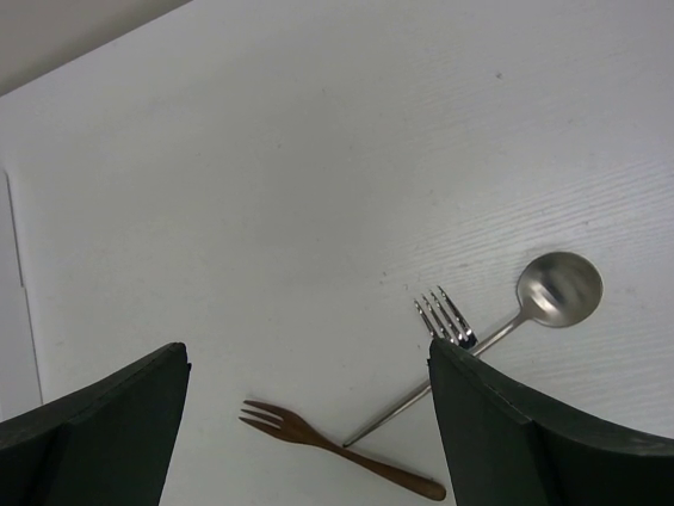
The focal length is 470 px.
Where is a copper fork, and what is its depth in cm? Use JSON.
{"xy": [278, 423], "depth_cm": 37.0}
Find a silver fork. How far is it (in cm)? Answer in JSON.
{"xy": [456, 328], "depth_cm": 33.4}
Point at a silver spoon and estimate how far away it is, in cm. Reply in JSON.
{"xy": [558, 289], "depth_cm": 29.8}
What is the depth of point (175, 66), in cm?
42.3
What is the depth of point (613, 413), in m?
0.302
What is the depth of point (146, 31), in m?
0.436
